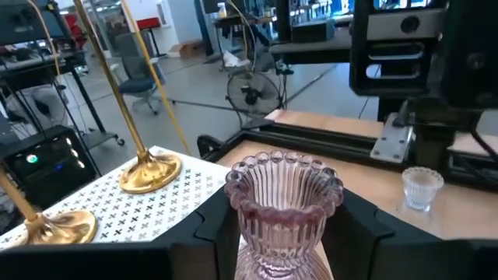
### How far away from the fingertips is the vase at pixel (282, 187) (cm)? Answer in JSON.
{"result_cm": 0.5}

